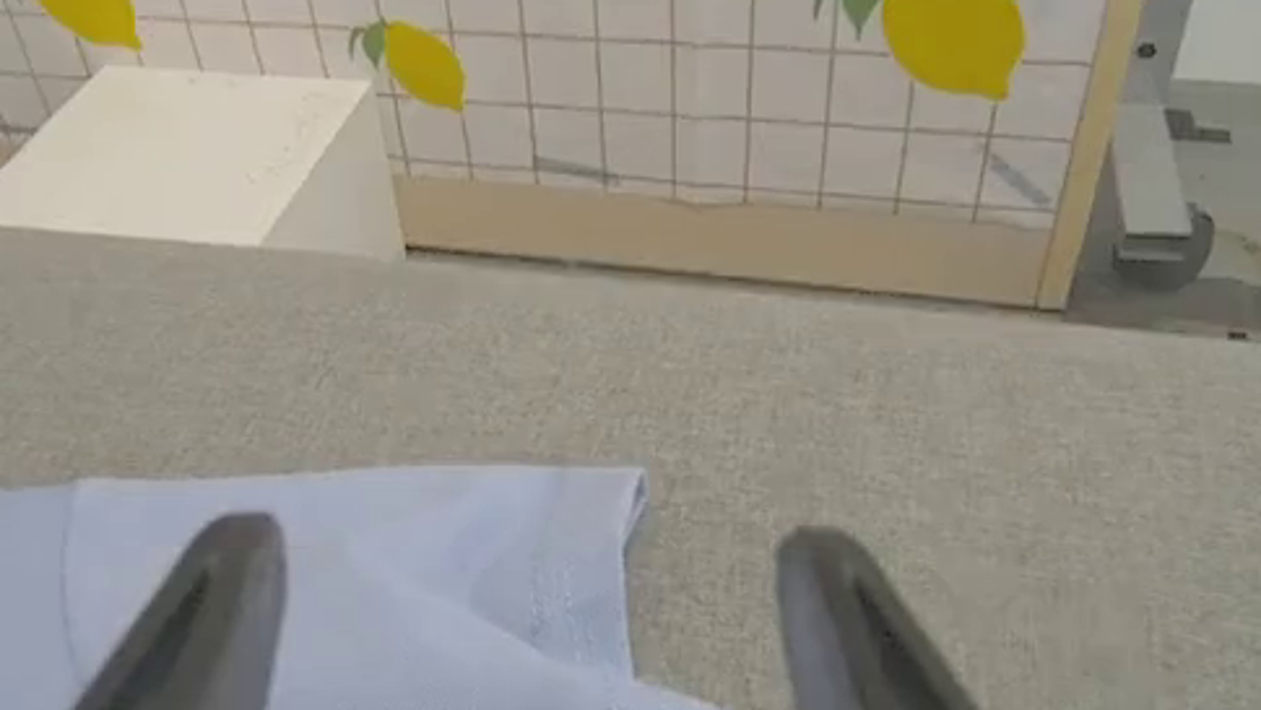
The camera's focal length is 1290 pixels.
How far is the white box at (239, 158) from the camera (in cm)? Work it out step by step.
Real size ≈ 24.9 cm
Opposite edges: (27, 142), (388, 170)
Apparent size = sqrt((388 - 27)^2 + (170 - 142)^2) = 362 px
Distance = focal length * real size / apparent size = 1290 * 24.9 / 362 = 88.7 cm
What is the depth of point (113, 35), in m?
0.933
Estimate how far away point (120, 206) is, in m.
0.813
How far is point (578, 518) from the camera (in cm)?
27.1
